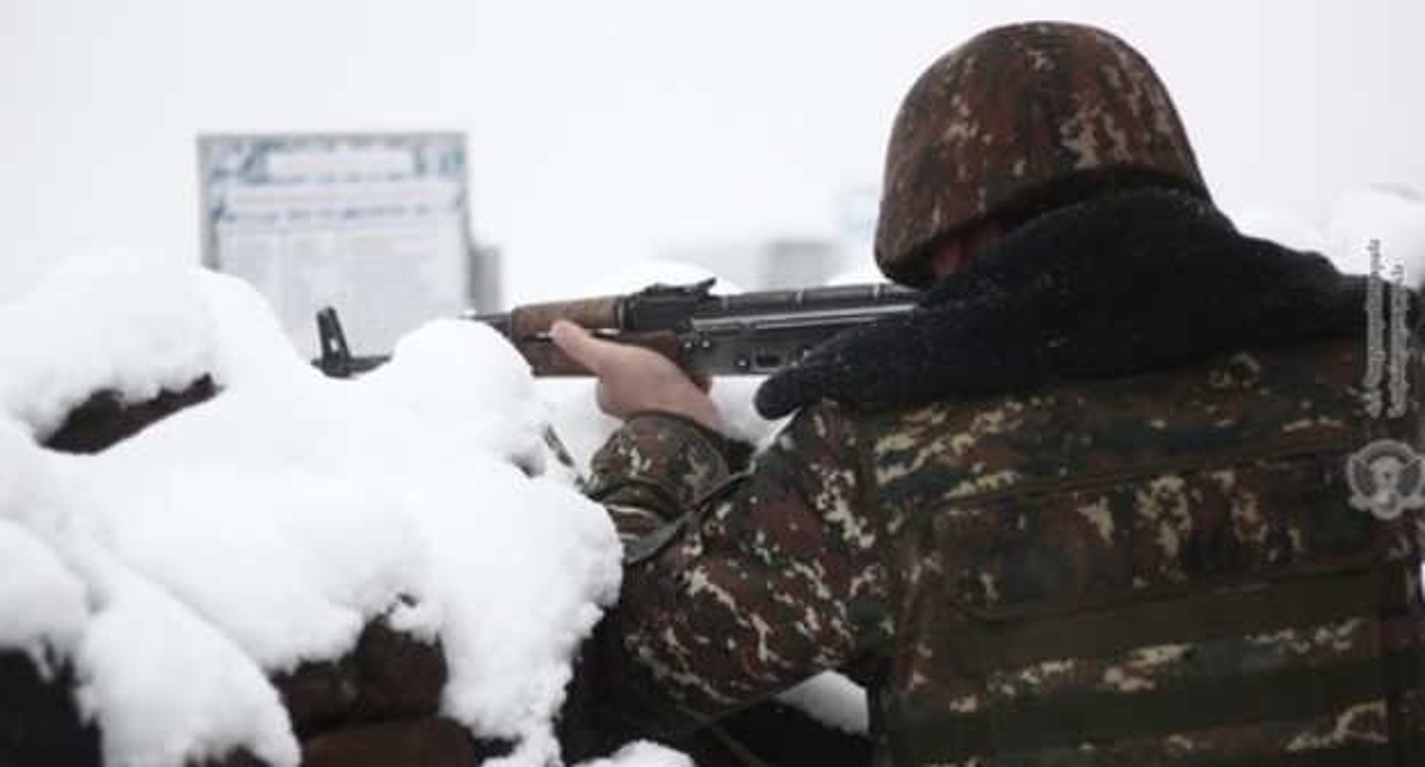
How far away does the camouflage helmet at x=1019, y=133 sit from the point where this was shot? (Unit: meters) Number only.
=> 1.616
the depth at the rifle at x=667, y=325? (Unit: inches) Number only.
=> 81.1
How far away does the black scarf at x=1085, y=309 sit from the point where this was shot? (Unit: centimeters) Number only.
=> 156.9
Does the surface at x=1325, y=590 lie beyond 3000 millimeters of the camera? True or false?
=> false
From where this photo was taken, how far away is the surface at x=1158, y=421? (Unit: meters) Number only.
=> 1.568
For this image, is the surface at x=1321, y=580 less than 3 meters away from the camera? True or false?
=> true
